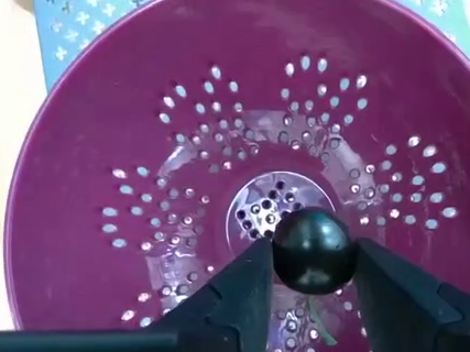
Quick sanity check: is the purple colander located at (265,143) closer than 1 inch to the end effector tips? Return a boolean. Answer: false
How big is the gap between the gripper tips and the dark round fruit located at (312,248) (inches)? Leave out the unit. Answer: 0.5
